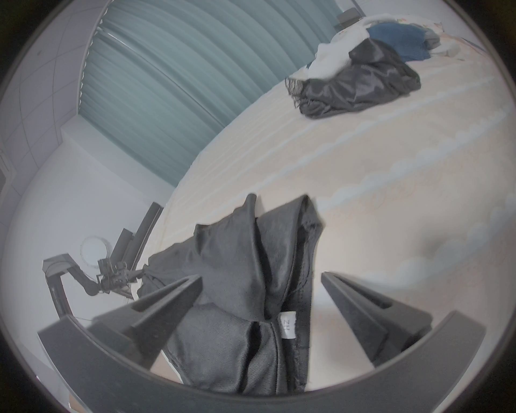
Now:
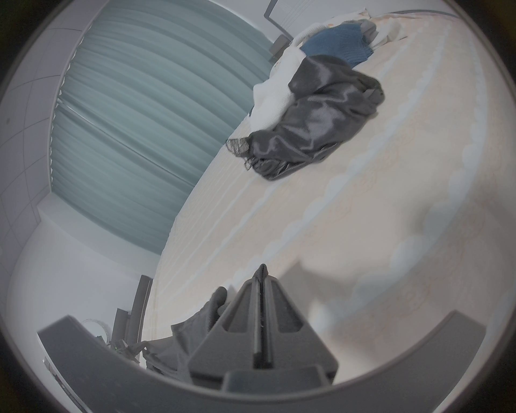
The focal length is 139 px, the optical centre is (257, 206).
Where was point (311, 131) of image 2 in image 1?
[357, 89]
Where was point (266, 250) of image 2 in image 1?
[300, 160]
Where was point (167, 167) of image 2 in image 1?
[202, 103]
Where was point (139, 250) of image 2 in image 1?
[155, 179]
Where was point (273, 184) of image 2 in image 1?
[315, 121]
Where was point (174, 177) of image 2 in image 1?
[207, 114]
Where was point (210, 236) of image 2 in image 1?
[244, 157]
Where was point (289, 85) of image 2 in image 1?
[350, 52]
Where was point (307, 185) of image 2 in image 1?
[343, 124]
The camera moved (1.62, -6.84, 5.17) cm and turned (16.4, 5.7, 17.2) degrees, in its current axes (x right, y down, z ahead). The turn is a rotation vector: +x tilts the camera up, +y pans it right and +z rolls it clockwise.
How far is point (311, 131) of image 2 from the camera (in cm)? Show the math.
In image 1: (357, 89)
Lens distortion: too large to triangulate
Estimated depth ≈ 13.6 cm
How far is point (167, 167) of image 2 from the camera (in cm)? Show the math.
In image 1: (202, 103)
Lens distortion: too large to triangulate
Estimated depth ≈ 140.1 cm
